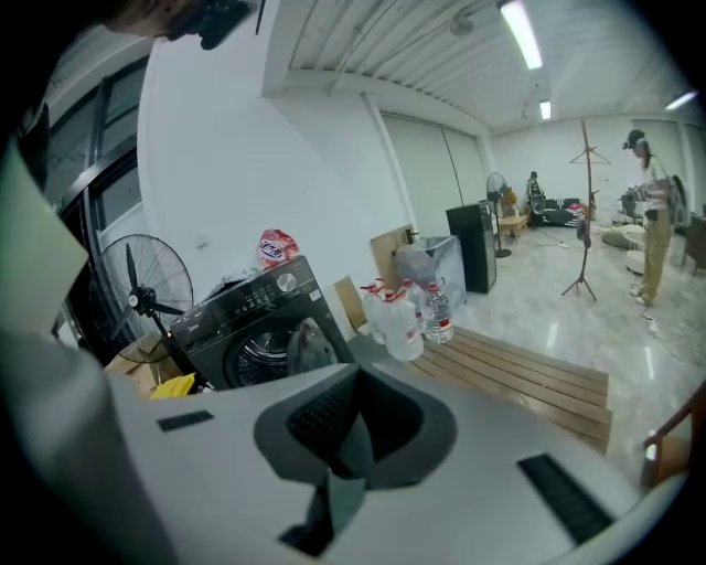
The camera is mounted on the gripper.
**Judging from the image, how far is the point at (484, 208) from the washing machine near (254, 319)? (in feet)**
~7.5 feet

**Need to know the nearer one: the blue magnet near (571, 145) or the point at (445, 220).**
no blue magnet visible

